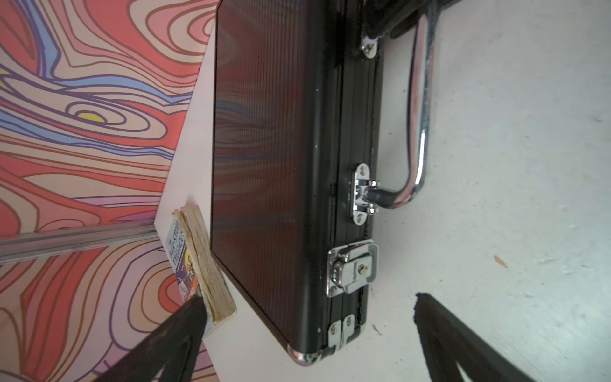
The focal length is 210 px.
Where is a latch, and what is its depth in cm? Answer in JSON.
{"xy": [353, 259], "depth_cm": 12.7}
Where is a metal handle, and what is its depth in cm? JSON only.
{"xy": [389, 199], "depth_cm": 11.4}
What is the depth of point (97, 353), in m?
0.370
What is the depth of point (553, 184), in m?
0.140
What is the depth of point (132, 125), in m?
0.426
